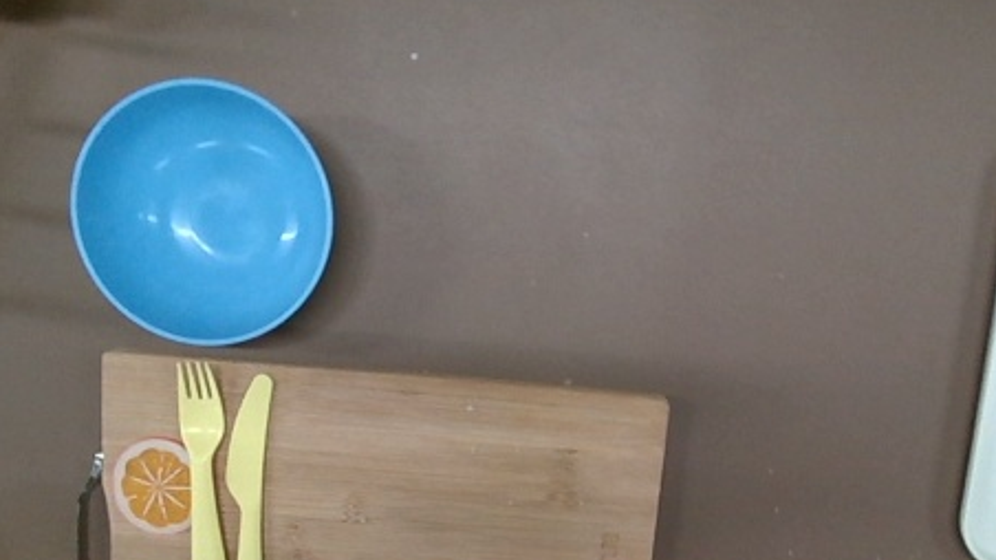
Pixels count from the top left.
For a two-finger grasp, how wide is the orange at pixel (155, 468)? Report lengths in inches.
1.8 inches
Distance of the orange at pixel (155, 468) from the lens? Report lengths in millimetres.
499 millimetres
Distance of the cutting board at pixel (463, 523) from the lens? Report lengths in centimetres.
50.9 centimetres
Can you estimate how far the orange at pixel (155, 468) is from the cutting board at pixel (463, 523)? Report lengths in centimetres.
18.4 centimetres
